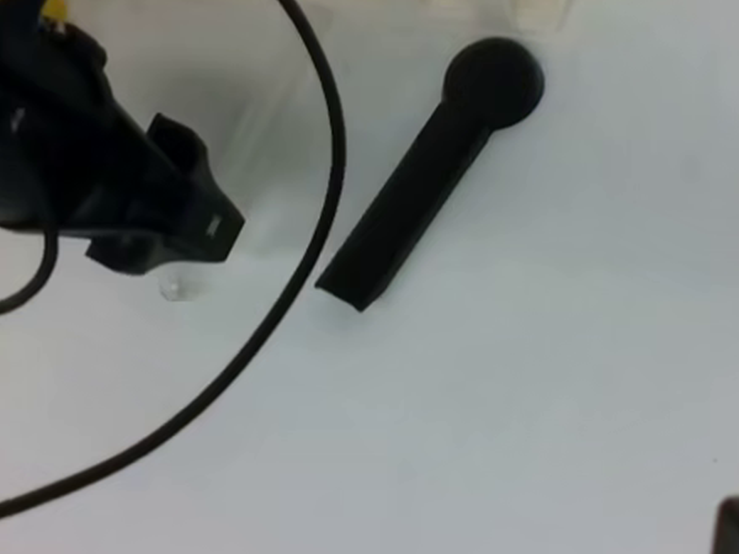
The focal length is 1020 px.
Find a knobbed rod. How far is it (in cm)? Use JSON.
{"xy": [430, 174], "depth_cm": 42.6}
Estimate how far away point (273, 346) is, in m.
0.426
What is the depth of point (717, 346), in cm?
38.6
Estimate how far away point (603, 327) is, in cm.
39.9
